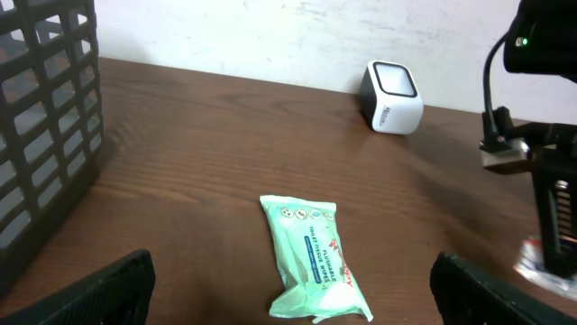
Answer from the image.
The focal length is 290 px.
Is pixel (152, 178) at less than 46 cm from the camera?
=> Yes
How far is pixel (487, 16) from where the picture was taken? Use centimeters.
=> Around 54.7 cm
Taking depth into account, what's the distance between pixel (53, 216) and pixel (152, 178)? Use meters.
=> Around 0.098 m
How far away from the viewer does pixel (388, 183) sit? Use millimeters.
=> Around 400 mm
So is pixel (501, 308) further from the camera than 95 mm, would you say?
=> No
